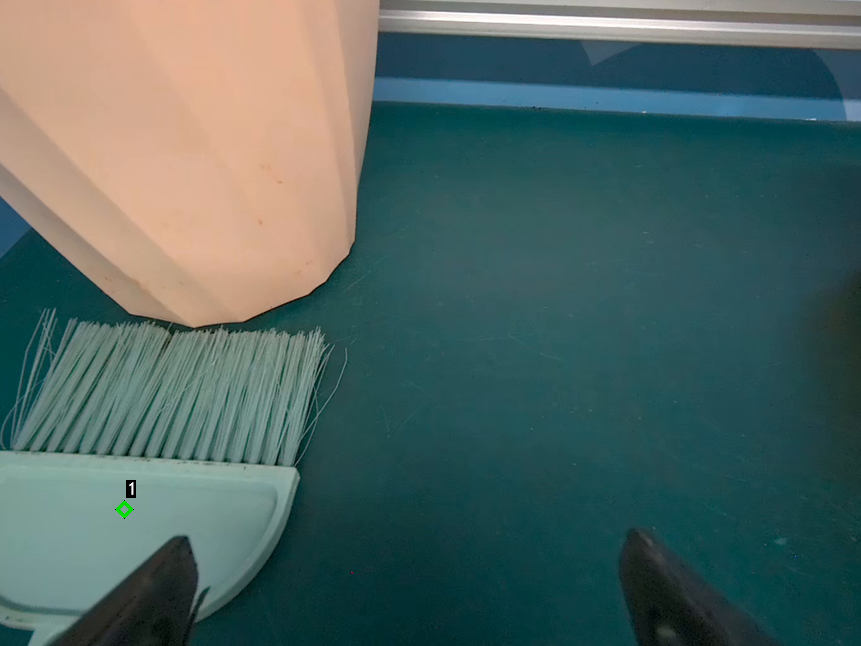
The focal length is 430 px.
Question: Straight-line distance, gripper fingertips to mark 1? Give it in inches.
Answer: 4.5 in

